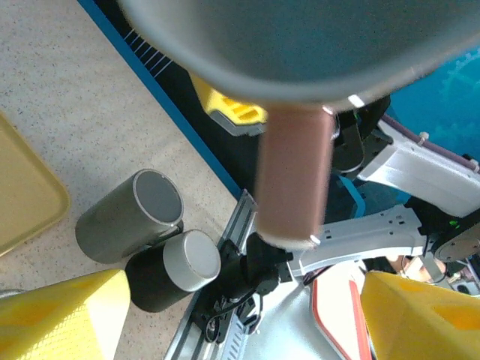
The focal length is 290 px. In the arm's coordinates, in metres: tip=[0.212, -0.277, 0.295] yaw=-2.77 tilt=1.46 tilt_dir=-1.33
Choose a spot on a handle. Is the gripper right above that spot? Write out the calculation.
Handle: pixel (292, 172)
Going straight down, the gripper lands: below the picture
Error right in the picture ≈ -0.031 m
Error up in the picture ≈ -0.004 m
Picture right, in the arm's axes = (cos(yaw), sin(yaw)) = (cos(-2.77), sin(-2.77)) = (-0.932, -0.363)
Picture up, in the arm's axes = (-sin(yaw), cos(yaw)) = (0.363, -0.932)
Move = error right · picture right + error up · picture up = -0.031 · (-0.932, -0.363) + (-0.004) · (0.363, -0.932) = (0.027, 0.015) m
New position = tip + move = (0.212, -0.277) + (0.027, 0.015) = (0.239, -0.262) m
Length of the move = √(0.027² + 0.015²) = 0.031 m
Lined up (within 0.02 m)? 0.031 ≥ 0.02, so no
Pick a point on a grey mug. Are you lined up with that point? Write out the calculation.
Grey mug: pixel (131, 217)
Going straight down, the gripper lands: below the picture
Error right in the picture ≈ 0.028 m
Error up in the picture ≈ 0.171 m
Picture right, in the arm's axes = (cos(yaw), sin(yaw)) = (cos(-2.77), sin(-2.77)) = (-0.932, -0.363)
Picture up, in the arm's axes = (-sin(yaw), cos(yaw)) = (0.363, -0.932)
Move = error right · picture right + error up · picture up = 0.028 · (-0.932, -0.363) + 0.171 · (0.363, -0.932) = (0.036, -0.170) m
New position = tip + move = (0.212, -0.277) + (0.036, -0.170) = (0.248, -0.447) m
Length of the move = √(0.036² + (-0.170)²) = 0.174 m
Lined up (within 0.02 m)? 0.174 ≥ 0.02, so no
